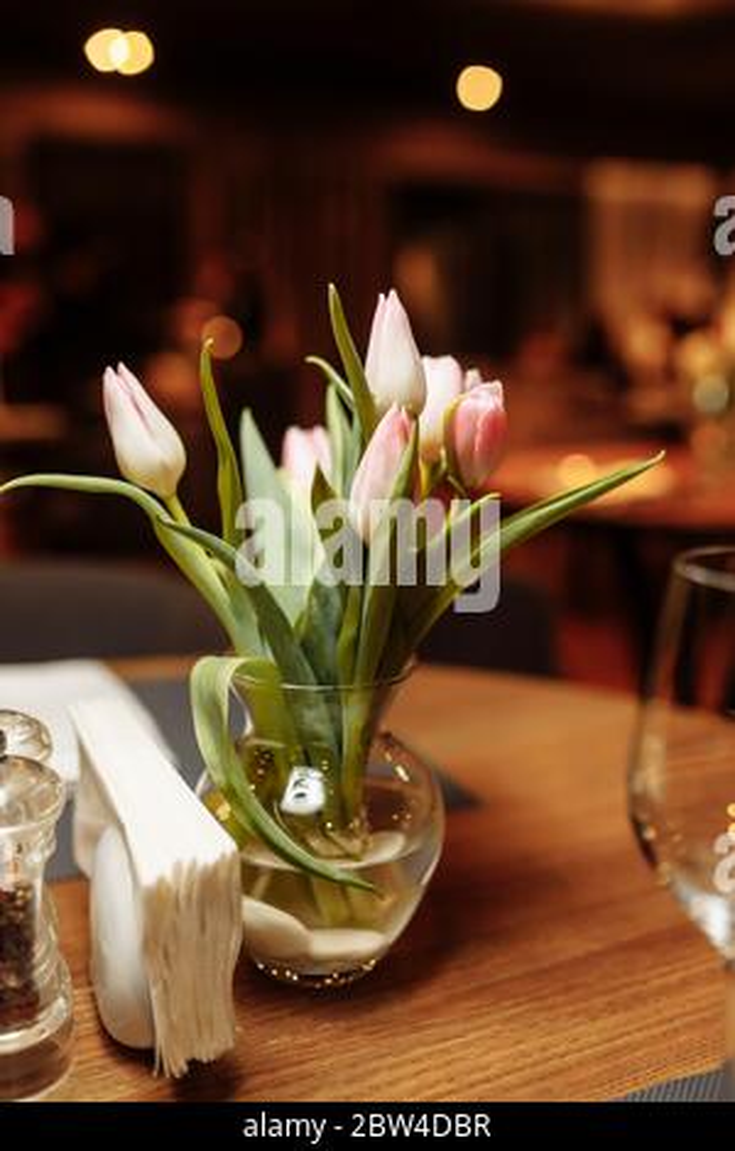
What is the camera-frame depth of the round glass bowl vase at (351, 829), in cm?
62.5
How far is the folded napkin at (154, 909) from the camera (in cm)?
55.0
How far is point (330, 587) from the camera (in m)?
0.619
